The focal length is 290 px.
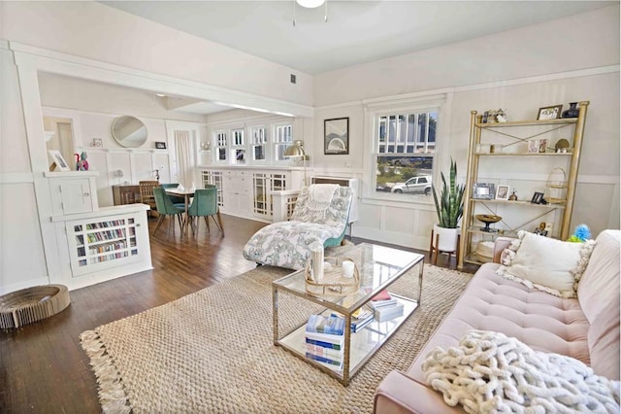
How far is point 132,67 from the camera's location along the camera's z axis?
2889 mm

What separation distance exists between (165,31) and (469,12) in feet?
10.2

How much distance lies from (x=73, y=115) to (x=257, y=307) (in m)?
5.52

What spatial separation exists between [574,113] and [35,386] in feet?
14.9

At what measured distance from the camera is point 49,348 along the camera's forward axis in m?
1.91

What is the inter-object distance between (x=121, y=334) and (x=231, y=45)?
3328mm

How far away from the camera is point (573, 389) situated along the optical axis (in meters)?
0.78

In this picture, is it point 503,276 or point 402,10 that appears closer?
point 503,276

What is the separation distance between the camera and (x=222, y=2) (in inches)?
104

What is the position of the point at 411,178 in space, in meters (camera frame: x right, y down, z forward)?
(1.44, -0.41, 4.11)

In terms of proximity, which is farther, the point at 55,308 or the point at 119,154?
the point at 119,154

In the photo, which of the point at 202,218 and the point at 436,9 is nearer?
the point at 436,9

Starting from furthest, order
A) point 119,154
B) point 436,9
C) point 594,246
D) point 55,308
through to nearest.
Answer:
point 119,154 → point 436,9 → point 55,308 → point 594,246

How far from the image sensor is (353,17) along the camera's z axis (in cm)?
289

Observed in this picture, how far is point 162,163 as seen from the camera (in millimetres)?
6645

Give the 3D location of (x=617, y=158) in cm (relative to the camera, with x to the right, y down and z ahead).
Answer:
(293, -46, 275)

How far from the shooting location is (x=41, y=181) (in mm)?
2523

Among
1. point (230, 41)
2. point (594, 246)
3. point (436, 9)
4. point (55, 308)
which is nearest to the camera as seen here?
point (594, 246)

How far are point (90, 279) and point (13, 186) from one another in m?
1.04

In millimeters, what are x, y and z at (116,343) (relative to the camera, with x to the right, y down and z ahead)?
(-1303, 918, 1941)

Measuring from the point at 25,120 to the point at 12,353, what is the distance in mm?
1817

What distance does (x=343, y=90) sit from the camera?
458 cm

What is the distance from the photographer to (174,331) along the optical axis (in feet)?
6.81
